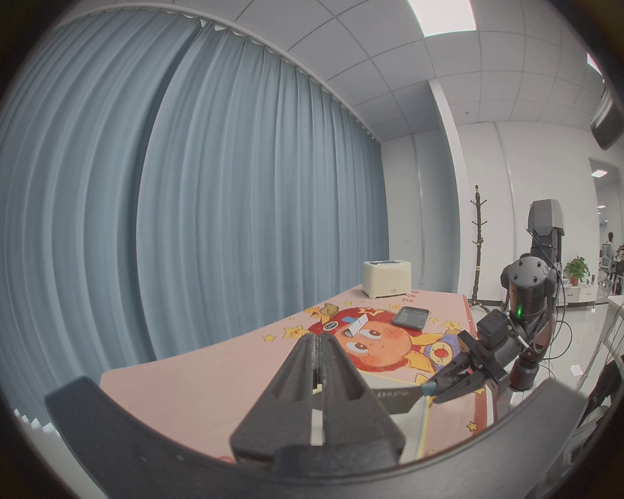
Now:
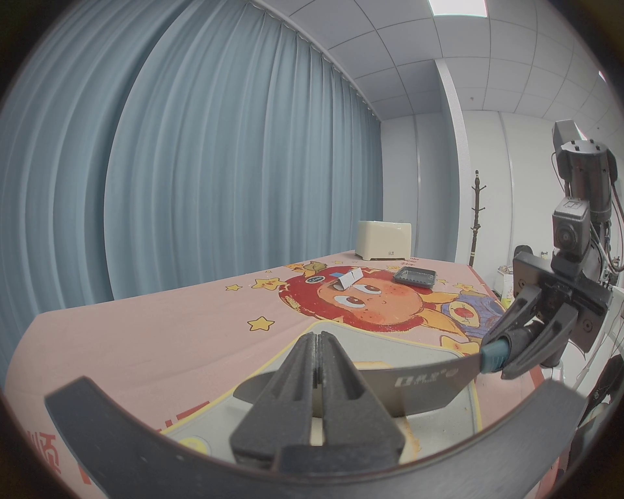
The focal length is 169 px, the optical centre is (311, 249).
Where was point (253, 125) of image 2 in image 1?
[264, 170]
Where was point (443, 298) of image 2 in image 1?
[429, 339]
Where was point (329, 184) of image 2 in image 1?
[336, 215]
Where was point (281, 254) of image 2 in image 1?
[296, 286]
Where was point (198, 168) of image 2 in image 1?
[218, 218]
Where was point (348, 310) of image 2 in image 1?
[356, 355]
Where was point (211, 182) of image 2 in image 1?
[230, 229]
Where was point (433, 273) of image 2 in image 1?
[427, 311]
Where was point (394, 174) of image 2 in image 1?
[397, 195]
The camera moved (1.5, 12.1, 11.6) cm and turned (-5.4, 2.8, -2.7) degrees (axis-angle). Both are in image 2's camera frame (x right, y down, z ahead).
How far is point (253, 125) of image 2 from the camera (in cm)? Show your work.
Same point in image 1: (264, 170)
Lens distortion: too large to triangulate
Depth by eye ≈ 85.8 cm
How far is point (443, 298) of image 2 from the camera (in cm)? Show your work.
Same point in image 1: (429, 339)
Lens distortion: too large to triangulate
Depth by eye ≈ 28.7 cm
